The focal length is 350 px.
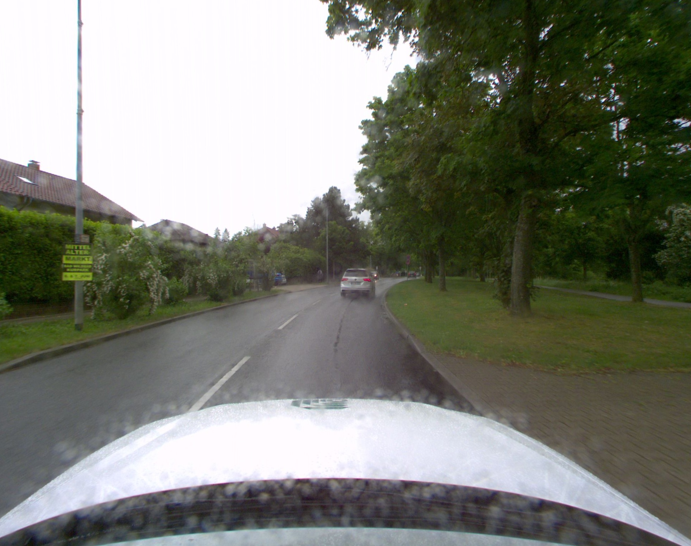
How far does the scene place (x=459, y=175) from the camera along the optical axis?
365 inches

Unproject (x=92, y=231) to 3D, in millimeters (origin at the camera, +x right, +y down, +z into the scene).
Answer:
(-9285, -1498, 11873)

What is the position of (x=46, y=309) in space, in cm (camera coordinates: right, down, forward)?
(-1015, 122, 1087)

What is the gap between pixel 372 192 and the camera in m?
21.2

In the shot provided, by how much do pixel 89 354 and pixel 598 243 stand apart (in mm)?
40335

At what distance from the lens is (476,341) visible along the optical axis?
23.1ft

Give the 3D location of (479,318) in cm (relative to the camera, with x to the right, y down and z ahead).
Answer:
(357, 120, 979)

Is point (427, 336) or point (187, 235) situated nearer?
point (427, 336)

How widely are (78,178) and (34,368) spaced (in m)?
4.78

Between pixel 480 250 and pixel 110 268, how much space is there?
27.4 meters

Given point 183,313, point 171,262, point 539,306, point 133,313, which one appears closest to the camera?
point 133,313

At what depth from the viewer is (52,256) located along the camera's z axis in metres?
10.6

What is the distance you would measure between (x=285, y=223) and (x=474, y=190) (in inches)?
1966

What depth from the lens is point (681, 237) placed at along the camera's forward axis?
970 inches

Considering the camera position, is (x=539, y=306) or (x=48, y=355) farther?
(x=539, y=306)

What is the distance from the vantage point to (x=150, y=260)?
417 inches

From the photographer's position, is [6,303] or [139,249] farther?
[139,249]

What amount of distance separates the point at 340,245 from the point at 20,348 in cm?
3818

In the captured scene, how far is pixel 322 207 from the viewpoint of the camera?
50.3 metres

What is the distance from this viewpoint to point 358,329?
29.7 feet

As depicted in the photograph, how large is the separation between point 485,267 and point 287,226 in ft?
148

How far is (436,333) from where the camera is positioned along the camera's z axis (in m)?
7.53

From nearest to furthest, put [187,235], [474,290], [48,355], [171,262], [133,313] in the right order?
1. [48,355]
2. [133,313]
3. [171,262]
4. [474,290]
5. [187,235]
